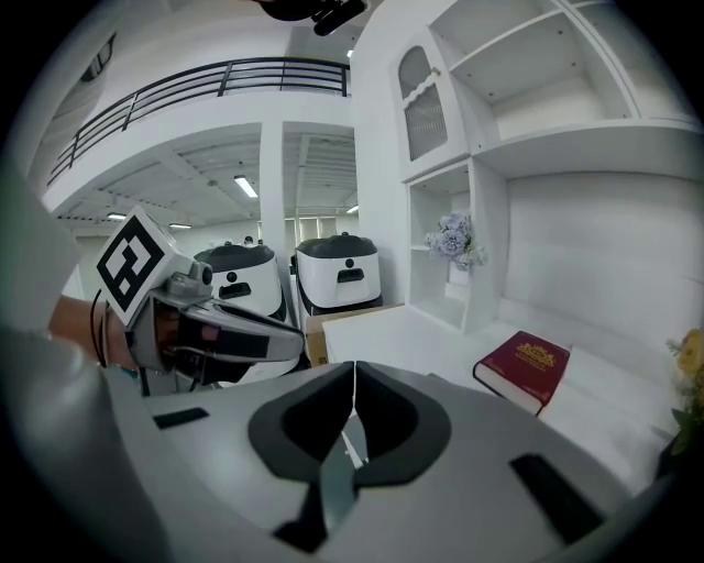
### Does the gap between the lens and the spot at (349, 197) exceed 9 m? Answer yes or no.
No

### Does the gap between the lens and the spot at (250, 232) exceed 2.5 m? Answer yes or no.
Yes

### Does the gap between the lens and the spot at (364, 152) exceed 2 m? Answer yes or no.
No

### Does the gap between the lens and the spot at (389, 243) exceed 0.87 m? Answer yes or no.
Yes

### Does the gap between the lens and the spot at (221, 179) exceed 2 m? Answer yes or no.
Yes

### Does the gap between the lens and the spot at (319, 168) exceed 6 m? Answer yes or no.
No

